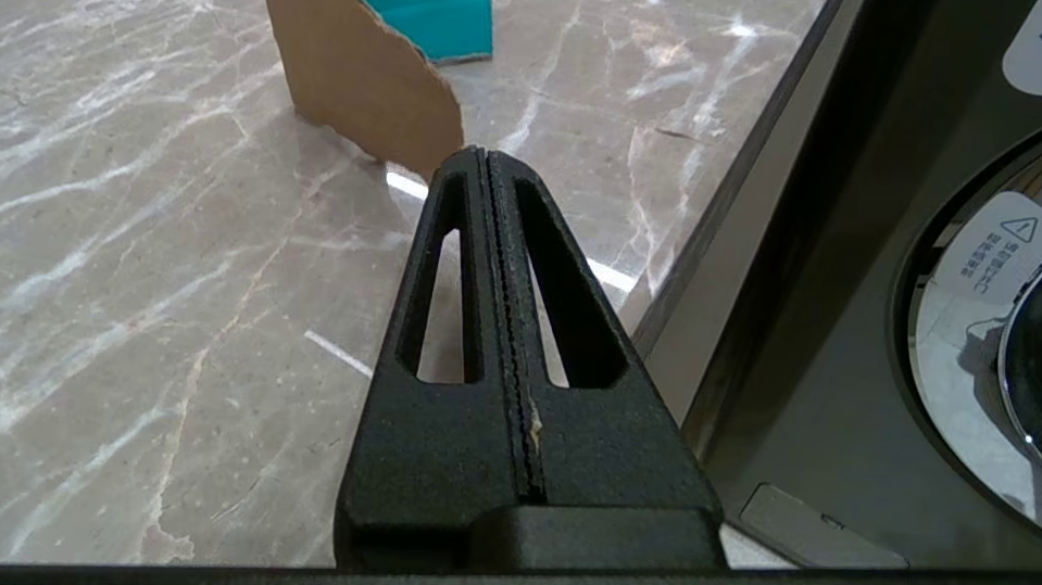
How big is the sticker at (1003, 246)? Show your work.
True size: about 8.8 cm
Endpoints: (959, 294), (1040, 207)
Size in pixels = sqrt((1040 - 959)^2 + (294 - 207)^2) = 119 px
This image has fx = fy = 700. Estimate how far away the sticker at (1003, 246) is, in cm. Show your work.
Distance = focal length * true size / size in pixels = 700 * 8.8 / 119 = 51.8 cm
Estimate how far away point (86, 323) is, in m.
0.14
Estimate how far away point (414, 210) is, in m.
0.16
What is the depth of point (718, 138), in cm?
17.1
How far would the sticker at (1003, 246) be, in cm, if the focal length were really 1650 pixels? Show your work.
Distance = focal length * true size / size in pixels = 1650 * 8.8 / 119 = 122.0 cm
